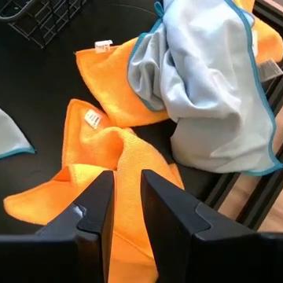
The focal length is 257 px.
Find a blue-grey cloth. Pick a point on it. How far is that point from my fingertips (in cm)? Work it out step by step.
Where the fingertips would meet: pixel (134, 184), depth ~ 10.9 cm
Blue-grey cloth: pixel (204, 71), depth ~ 26.6 cm
Ahead = object depth - fingertip depth = 26.6 - 10.9 = 15.7 cm
Right of the fingertips ~ 8.8 cm
Down from the fingertips ~ -9.1 cm
Distance = sqrt(ahead**2 + right**2 + down**2) = sqrt(15.7**2 + 8.8**2 + (-9.1)**2) = 20.2 cm
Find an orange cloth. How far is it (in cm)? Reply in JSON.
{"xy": [118, 157], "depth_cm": 30.2}
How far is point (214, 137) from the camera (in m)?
0.276
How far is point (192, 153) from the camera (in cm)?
30.3
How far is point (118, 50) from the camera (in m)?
0.338
